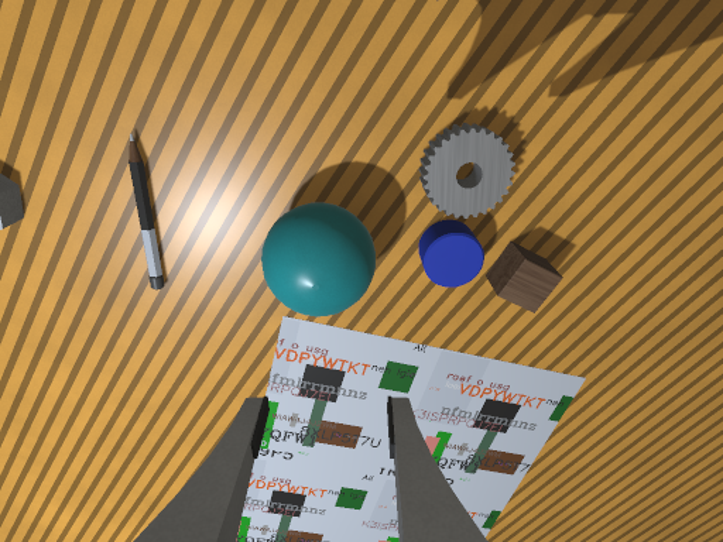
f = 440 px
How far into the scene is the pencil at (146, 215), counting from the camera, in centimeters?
23.3
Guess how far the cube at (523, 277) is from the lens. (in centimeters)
23.5
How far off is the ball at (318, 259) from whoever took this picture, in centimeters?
19.4
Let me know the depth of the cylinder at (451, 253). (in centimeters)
23.1
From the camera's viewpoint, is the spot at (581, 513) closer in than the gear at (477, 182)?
nope
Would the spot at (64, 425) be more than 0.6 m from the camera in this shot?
nope
